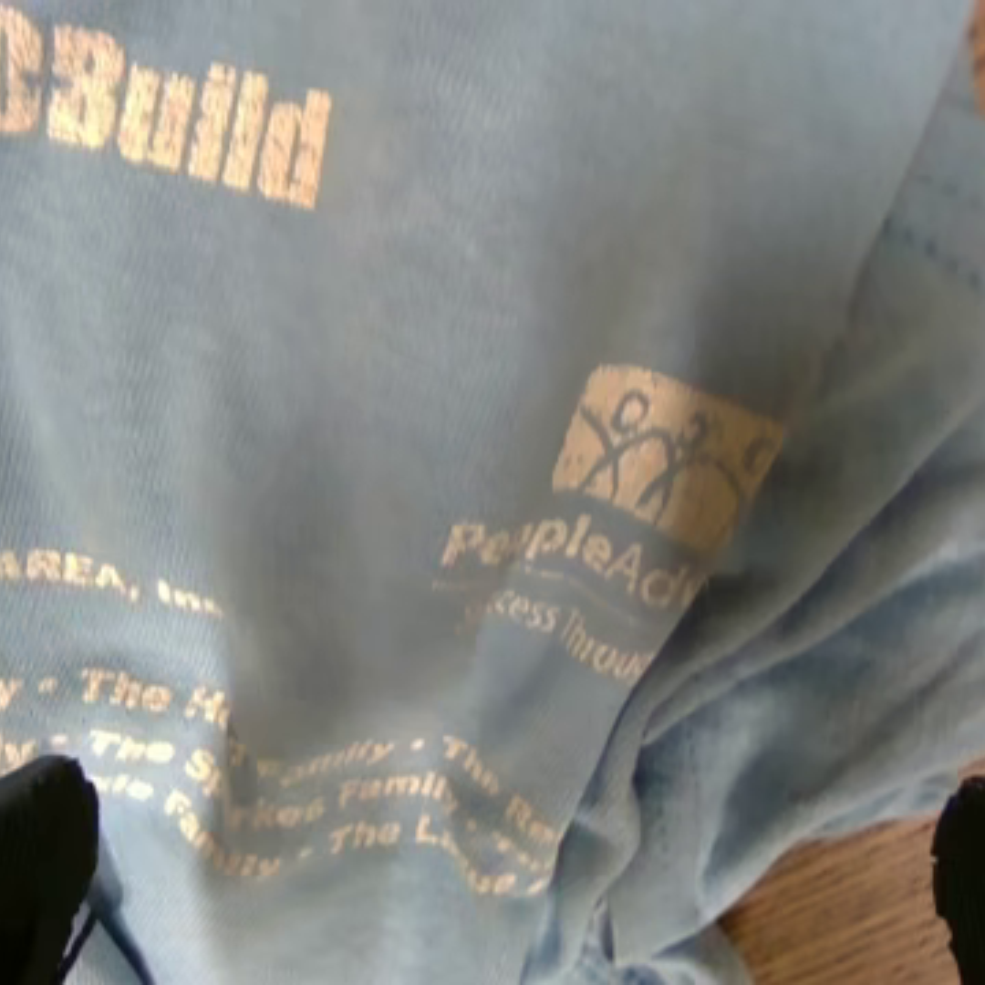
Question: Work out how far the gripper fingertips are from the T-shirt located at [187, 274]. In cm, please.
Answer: 7.4 centimetres

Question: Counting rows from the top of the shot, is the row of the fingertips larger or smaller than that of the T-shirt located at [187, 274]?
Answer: larger

